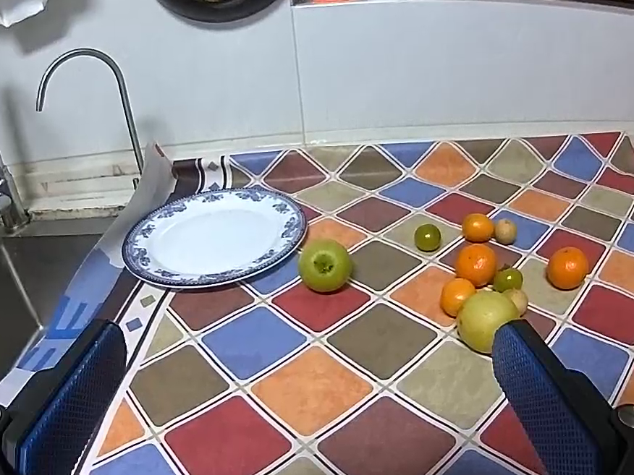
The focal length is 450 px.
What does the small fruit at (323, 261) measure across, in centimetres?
4.9 centimetres.

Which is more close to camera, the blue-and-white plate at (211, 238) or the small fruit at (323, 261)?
The small fruit.

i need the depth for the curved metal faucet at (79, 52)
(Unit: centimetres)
46.3 centimetres.

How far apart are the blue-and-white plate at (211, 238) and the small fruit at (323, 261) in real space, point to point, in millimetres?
175 millimetres.

